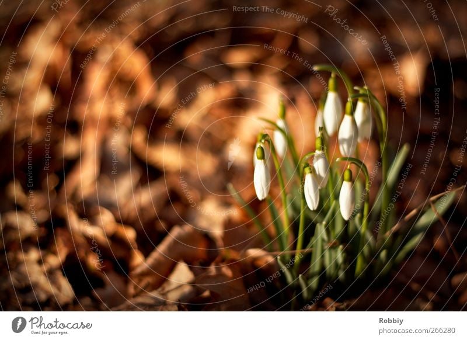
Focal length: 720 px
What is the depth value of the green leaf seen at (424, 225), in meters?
About 0.381 meters.
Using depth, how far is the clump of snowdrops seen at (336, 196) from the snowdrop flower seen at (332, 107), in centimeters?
Somewhere around 4.8 centimeters.
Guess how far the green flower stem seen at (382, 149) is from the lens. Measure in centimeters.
The camera is 37.7 centimeters from the green flower stem seen at (382, 149).
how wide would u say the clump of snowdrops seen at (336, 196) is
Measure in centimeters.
11.1 centimeters or so.
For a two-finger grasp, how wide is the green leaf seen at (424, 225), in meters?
0.007 meters wide.
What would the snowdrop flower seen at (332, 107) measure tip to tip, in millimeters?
It comes to about 30 millimeters.
